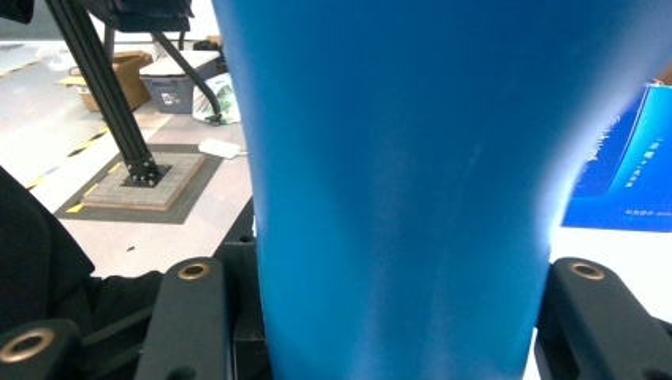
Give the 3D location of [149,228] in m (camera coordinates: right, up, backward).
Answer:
(-0.762, -0.162, -1.407)

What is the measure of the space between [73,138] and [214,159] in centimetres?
100.3

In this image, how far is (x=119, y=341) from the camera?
0.068m

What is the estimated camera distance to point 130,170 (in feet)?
5.303

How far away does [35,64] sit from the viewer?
3.318 meters

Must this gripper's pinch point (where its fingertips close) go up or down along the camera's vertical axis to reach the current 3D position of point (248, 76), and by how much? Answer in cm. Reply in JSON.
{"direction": "up", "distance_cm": 2.3}

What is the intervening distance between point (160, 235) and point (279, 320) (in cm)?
147.9

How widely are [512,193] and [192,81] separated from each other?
2181mm

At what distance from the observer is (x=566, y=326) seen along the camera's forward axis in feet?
0.214

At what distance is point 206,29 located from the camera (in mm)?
3110

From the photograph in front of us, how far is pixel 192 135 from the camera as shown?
203.6 cm

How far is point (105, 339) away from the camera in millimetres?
67

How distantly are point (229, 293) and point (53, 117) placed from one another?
299.4 centimetres

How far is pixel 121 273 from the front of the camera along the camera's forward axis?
123.0 centimetres

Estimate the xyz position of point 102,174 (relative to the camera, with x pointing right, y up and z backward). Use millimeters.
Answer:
(-1190, 74, -1745)

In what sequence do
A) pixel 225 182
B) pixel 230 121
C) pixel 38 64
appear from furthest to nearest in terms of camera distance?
pixel 38 64 → pixel 230 121 → pixel 225 182

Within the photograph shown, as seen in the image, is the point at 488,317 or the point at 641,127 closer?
the point at 488,317

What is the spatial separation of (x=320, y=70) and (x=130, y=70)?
2.732 metres

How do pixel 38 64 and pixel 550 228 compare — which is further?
pixel 38 64

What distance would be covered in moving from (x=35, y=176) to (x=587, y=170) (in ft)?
7.473

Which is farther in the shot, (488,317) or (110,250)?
(110,250)

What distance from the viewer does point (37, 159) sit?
1.898 m

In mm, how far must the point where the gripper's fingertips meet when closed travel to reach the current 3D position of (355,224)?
61

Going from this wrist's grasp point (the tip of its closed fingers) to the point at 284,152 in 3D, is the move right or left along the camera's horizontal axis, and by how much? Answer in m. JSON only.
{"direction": "left", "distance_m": 0.016}

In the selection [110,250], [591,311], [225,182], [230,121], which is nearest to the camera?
[591,311]

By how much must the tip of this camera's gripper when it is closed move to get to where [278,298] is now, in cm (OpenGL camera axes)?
(-2.0, -1.5, 4.4)

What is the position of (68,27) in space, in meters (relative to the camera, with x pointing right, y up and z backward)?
(-0.956, 0.581, -1.227)
